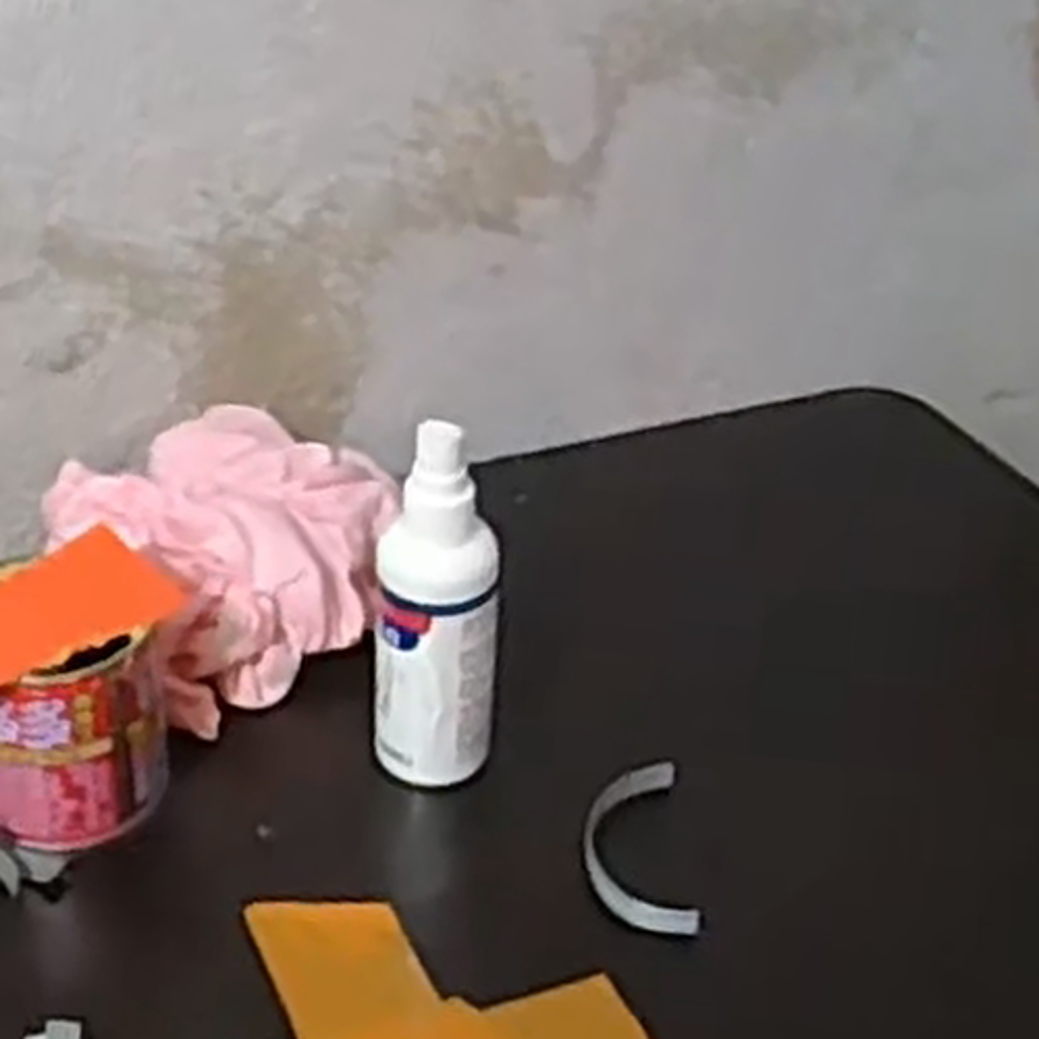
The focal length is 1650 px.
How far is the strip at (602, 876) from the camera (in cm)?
53.3
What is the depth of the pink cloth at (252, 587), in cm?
62.2
